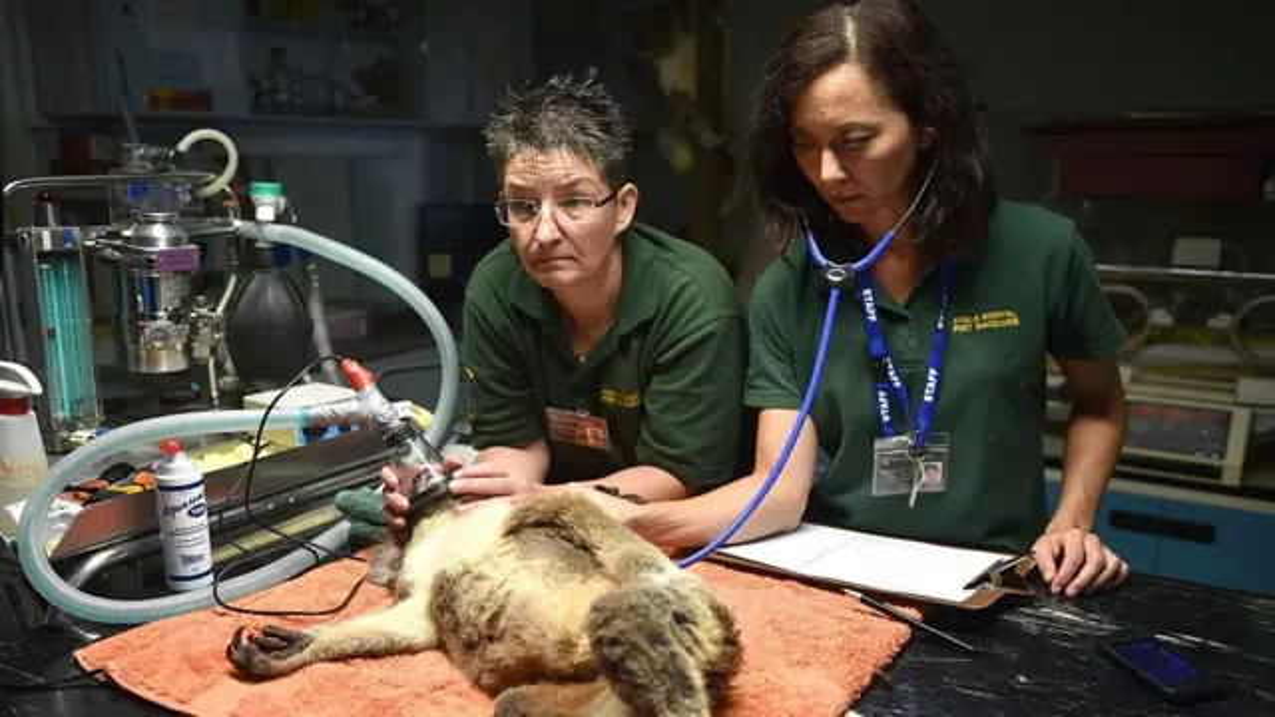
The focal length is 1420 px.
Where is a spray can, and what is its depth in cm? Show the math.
Position in the image: (184, 520)
Endpoints: (172, 441), (192, 588)
Apparent span = sqrt((192 - 172)^2 + (588 - 441)^2) = 148 px
Physical span ≈ 15.3 cm
Distance from the camera = focal length * physical span / apparent span = 1420 * 15.3 / 148 = 146.8 cm
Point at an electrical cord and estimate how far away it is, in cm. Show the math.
Position in the image: (273, 530)
Endpoints: (273, 616), (297, 373)
Apparent span = sqrt((297 - 273)^2 + (616 - 373)^2) = 244 px
Physical span ≈ 28.1 cm
Distance from the camera = focal length * physical span / apparent span = 1420 * 28.1 / 244 = 163.5 cm
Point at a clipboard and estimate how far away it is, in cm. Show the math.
Position in the image: (889, 564)
Endpoints: (722, 548), (1032, 588)
Apparent span = sqrt((1032 - 722)^2 + (588 - 548)^2) = 313 px
Physical span ≈ 32.2 cm
Distance from the camera = focal length * physical span / apparent span = 1420 * 32.2 / 313 = 146.1 cm
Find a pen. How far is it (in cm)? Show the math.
Position in the image: (907, 618)
Endpoints: (843, 588), (977, 650)
Apparent span = sqrt((977 - 843)^2 + (650 - 588)^2) = 148 px
Physical span ≈ 14.3 cm
Distance from the camera = focal length * physical span / apparent span = 1420 * 14.3 / 148 = 137.2 cm
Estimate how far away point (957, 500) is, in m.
1.583
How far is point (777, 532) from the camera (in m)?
1.559
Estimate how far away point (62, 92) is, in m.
2.134
